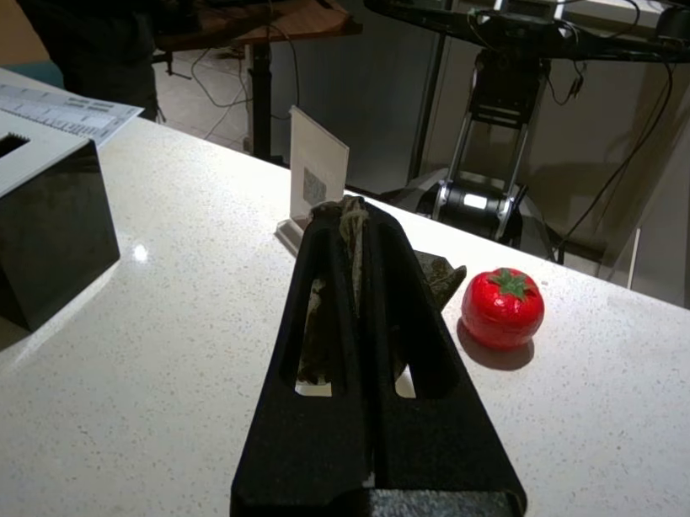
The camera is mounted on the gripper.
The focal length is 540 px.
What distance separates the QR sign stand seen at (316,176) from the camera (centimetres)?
59.2 cm
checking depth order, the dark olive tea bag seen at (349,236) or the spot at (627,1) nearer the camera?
the dark olive tea bag seen at (349,236)
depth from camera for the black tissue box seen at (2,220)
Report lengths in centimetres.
44.9 cm
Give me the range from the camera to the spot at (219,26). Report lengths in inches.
49.4 in
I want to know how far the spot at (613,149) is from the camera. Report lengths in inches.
65.4 in
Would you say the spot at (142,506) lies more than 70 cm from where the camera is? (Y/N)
N
